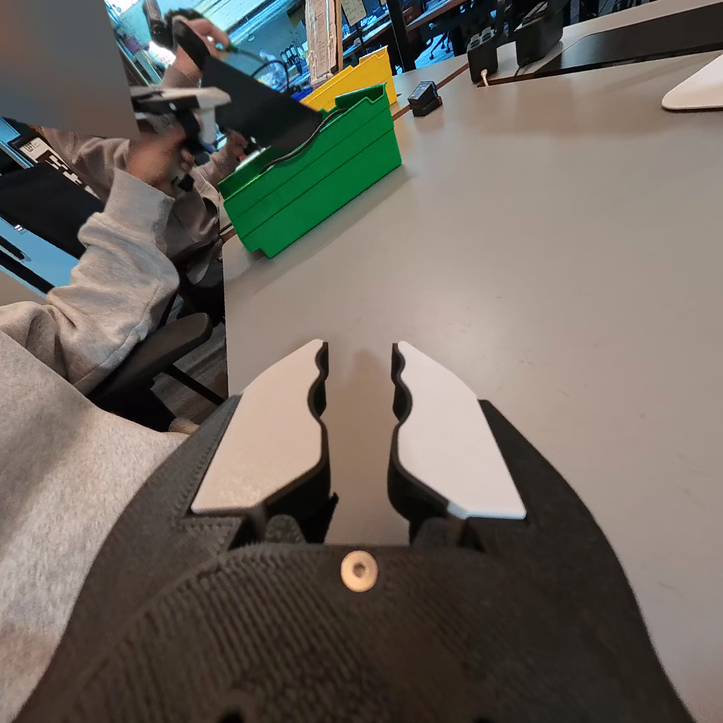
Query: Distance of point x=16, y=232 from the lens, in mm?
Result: 3225 millimetres
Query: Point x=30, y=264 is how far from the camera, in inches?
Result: 124.4 inches
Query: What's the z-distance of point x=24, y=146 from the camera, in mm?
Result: 1143 millimetres
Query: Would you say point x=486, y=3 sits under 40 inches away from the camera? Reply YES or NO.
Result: NO
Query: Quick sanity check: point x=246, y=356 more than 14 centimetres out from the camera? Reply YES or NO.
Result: YES
